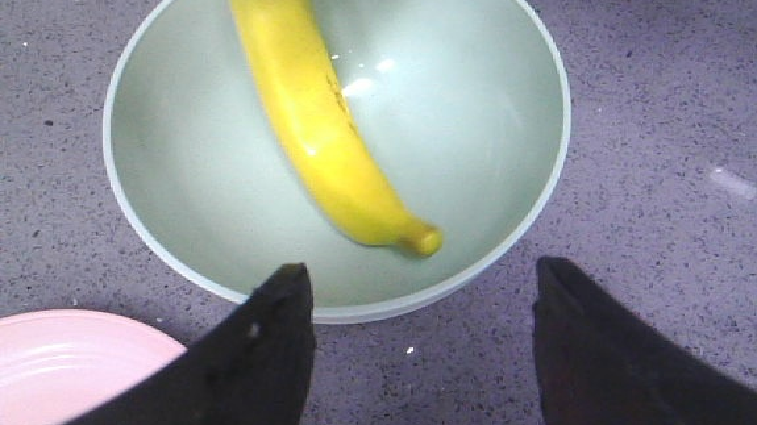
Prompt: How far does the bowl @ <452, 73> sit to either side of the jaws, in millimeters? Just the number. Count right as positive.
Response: 20

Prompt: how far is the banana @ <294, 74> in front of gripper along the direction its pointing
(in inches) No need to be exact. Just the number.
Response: 8

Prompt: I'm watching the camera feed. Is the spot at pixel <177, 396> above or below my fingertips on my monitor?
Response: below

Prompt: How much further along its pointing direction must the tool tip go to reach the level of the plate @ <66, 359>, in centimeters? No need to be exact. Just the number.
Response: 15

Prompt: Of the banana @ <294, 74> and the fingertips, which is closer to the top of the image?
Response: the banana @ <294, 74>

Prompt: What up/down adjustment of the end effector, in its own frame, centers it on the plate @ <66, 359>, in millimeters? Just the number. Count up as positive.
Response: -118

